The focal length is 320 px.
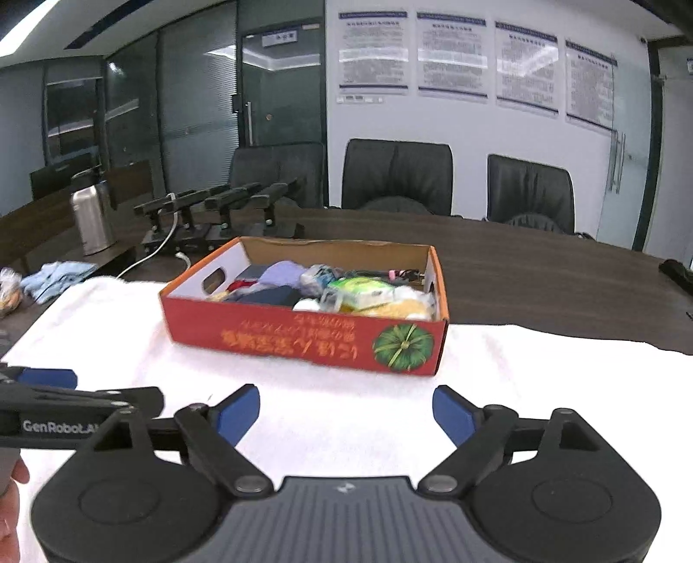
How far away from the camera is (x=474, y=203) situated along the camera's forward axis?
2584 mm

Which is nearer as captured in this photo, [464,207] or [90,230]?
[90,230]

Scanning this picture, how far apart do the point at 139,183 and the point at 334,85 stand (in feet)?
5.851

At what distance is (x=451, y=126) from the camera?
2.274m

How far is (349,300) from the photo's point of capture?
13.24 inches

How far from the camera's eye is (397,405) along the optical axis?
0.295 m

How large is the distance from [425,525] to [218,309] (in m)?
0.315

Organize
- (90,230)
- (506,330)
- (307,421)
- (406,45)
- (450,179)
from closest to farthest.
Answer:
1. (307,421)
2. (506,330)
3. (90,230)
4. (450,179)
5. (406,45)

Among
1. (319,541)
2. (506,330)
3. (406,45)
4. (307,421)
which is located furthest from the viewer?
(406,45)

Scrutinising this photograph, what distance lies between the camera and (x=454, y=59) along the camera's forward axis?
193.9 centimetres

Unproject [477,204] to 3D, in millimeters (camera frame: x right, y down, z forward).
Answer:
(1145, -944, 2577)

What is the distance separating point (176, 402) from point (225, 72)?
334.0cm

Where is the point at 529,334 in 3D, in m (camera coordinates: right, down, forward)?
(0.238, 0.031, 0.375)

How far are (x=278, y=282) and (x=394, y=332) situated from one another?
173 millimetres

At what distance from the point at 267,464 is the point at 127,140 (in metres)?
4.258

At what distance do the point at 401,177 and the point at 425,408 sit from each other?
3.954ft

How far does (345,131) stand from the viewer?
250.9 centimetres

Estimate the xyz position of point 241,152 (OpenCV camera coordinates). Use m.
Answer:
(-0.530, -0.787, 1.395)

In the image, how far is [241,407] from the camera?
0.381ft

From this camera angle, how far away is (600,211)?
2232mm

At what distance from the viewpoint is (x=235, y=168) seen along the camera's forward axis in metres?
1.403

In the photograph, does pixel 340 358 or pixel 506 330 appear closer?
pixel 340 358

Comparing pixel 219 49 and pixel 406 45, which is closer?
pixel 406 45
